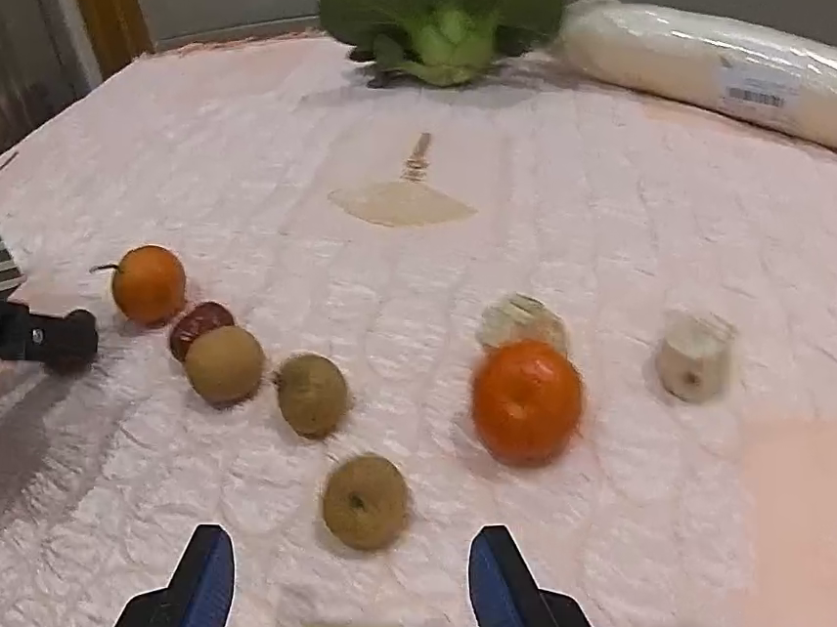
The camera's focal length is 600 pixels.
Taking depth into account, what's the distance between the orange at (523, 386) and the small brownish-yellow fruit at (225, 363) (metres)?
around 0.099 m
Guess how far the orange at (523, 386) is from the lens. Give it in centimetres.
around 16.3 cm
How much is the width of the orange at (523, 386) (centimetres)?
around 3.2 cm
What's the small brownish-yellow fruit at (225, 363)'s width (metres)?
around 0.027 m
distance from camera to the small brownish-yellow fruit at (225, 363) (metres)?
around 0.203 m
